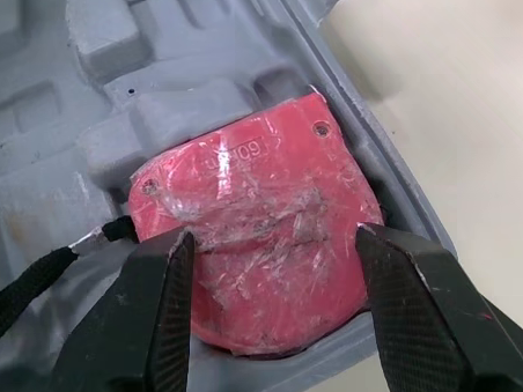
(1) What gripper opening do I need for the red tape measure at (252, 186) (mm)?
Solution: I'd estimate 47mm.
